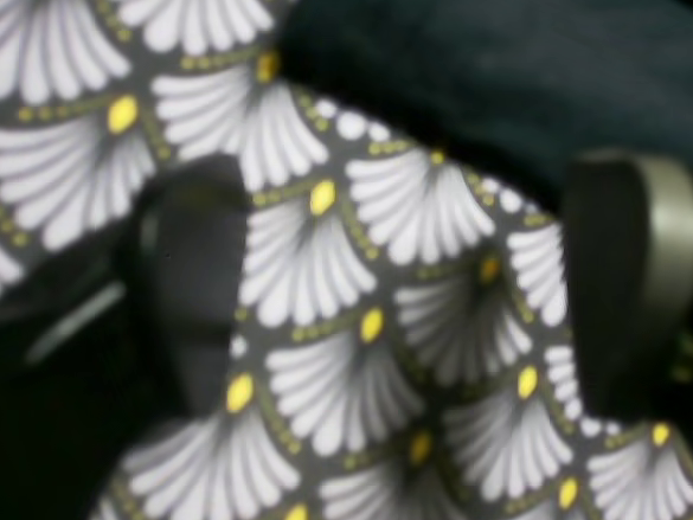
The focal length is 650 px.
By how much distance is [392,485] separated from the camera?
0.130 meters

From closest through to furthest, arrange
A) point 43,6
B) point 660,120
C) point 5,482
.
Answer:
1. point 5,482
2. point 43,6
3. point 660,120

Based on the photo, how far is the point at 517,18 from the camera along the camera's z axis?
13.8 cm

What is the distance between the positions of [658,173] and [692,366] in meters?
0.026

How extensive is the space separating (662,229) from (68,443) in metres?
0.075

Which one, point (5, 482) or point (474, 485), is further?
point (474, 485)

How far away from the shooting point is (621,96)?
144mm

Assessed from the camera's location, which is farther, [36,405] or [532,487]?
[532,487]

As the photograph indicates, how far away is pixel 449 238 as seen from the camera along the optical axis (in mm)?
135

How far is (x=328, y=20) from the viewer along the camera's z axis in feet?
0.413

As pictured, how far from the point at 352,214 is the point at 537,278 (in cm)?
4.4

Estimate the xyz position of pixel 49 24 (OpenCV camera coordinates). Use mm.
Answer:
(-51, -41, 116)

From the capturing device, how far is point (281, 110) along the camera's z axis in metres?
0.126

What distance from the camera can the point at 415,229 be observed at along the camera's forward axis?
133mm

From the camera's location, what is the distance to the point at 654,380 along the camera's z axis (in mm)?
85

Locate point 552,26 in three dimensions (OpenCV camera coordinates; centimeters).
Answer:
(4.7, -5.3, 14.1)

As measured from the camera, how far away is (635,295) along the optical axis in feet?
0.259

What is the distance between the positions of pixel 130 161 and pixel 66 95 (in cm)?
1.5

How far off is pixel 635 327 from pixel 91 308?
0.067 meters

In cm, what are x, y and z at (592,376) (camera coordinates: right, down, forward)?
(3.6, 1.7, 9.1)

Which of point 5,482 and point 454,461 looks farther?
point 454,461

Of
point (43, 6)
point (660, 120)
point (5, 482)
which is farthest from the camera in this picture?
point (660, 120)

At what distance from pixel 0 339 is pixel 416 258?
0.080m
